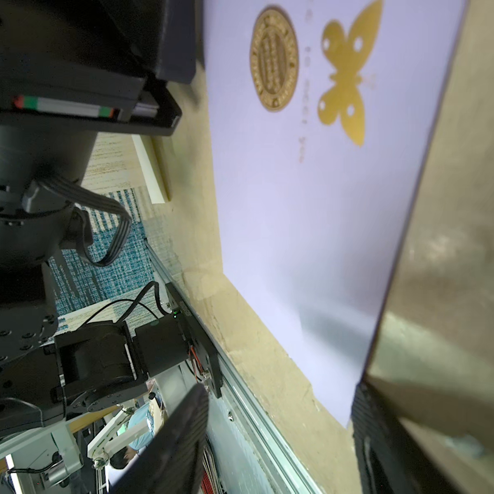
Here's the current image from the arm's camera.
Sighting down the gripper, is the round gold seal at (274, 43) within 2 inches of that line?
Nope.
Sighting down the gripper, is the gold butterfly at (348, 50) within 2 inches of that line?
Nope.
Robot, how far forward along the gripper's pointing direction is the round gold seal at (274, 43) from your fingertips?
About 3.7 centimeters.
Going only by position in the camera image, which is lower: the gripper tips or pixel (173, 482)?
Pixel (173, 482).
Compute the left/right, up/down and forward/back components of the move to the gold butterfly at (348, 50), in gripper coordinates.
1.5 centimeters right, 9.6 centimeters up, 1.3 centimeters forward.
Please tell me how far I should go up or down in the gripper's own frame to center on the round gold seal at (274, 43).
10.1 centimeters up.
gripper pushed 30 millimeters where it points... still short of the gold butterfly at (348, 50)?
Nope.
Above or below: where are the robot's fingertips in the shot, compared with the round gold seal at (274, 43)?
Below.
